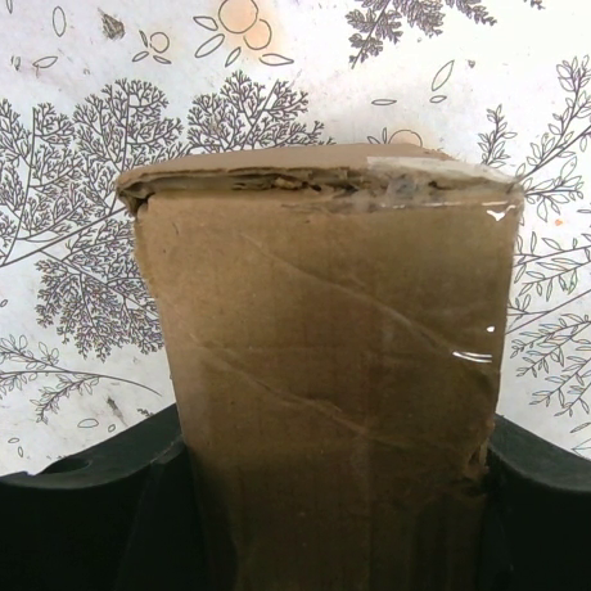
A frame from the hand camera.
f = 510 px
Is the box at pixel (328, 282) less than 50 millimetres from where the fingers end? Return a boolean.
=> false
